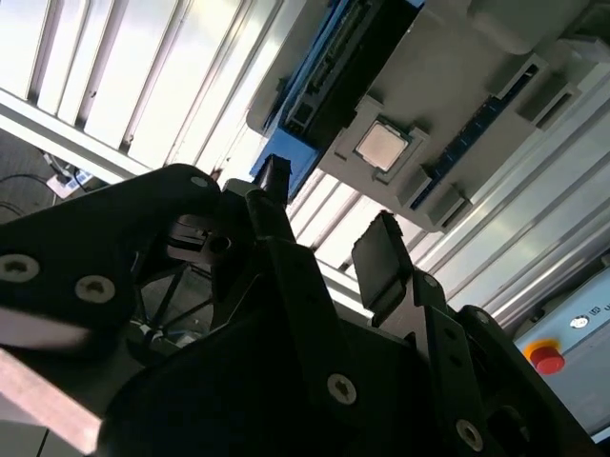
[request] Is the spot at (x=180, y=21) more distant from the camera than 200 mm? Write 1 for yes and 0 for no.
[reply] 1
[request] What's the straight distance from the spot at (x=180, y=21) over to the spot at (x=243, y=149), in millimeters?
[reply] 108
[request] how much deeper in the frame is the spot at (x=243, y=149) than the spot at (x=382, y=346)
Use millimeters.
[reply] 247
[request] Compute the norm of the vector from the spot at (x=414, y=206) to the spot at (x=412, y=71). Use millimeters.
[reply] 107
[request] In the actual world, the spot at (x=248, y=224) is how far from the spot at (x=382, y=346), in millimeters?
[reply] 48
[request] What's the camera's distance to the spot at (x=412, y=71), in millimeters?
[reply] 286
